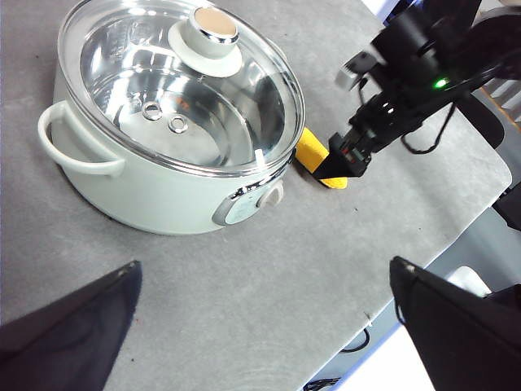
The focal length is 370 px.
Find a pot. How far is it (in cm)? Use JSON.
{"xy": [155, 191], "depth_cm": 32.3}
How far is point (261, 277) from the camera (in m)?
0.44
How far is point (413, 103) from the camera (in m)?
0.41
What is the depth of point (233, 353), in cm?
37.8
